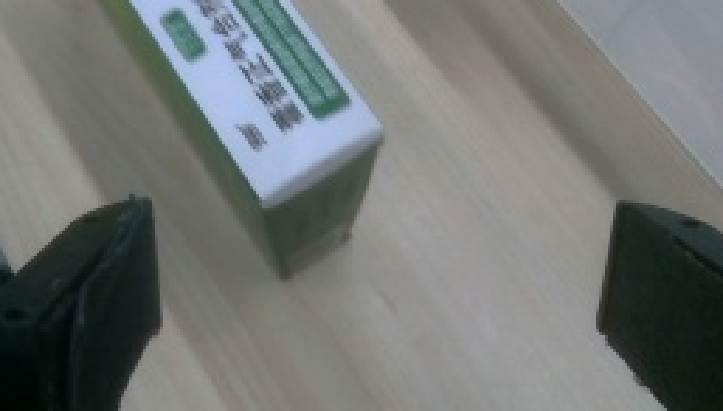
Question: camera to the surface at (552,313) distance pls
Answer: 0.208 m

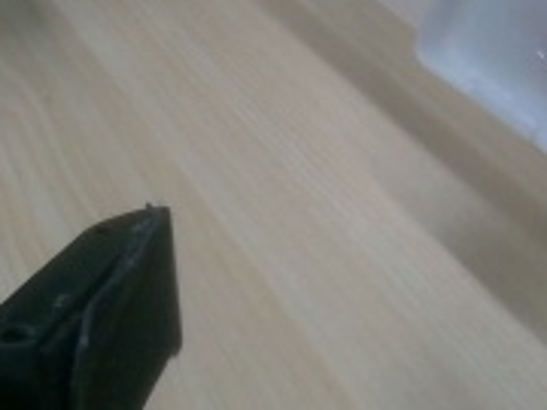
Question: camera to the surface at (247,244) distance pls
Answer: 0.219 m

